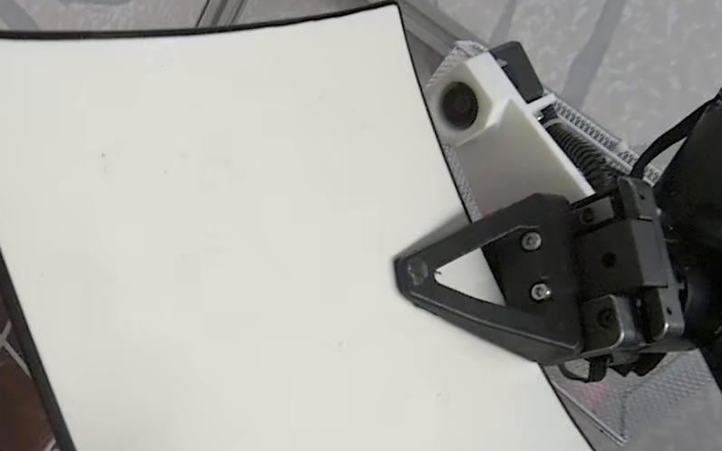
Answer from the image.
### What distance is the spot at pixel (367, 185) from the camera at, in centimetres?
26.3 centimetres

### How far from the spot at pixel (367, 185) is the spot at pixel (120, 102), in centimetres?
11.0 centimetres

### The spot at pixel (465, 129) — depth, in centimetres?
33.6 centimetres

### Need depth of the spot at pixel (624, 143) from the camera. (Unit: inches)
27.0 inches

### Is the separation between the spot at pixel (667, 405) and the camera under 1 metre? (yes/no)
Yes

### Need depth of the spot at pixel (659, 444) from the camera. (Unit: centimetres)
75.9 centimetres

